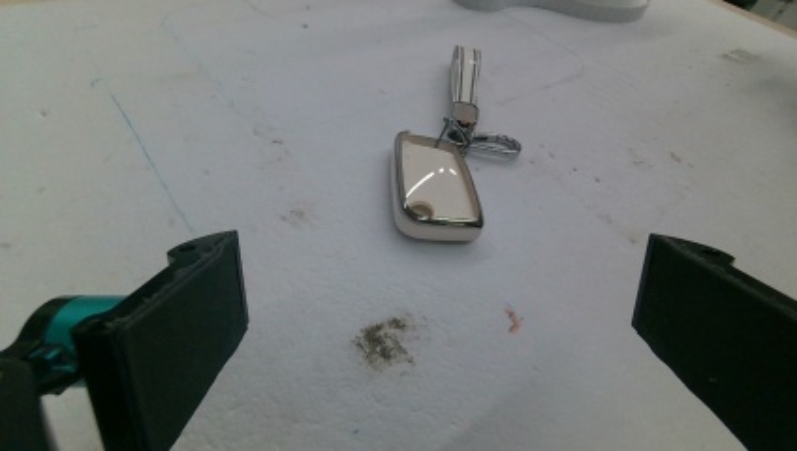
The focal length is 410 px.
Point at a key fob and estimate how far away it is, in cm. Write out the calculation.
Position in the image: (435, 198)
Edges: (393, 186), (474, 186)
Size in the image = 474 - 393 = 81 px
Actual size: about 4.1 cm
Distance = focal length * actual size / size in the image = 410 * 4.1 / 81 = 20.8 cm
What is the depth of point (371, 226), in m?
0.194
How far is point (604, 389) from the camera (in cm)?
15.7
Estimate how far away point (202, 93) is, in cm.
24.4
